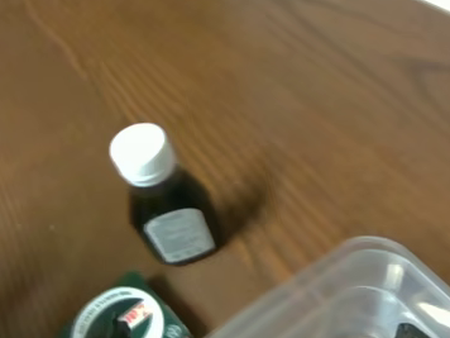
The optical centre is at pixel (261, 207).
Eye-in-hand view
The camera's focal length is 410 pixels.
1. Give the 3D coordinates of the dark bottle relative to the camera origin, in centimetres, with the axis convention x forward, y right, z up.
(24.8, -5.3, -0.6)
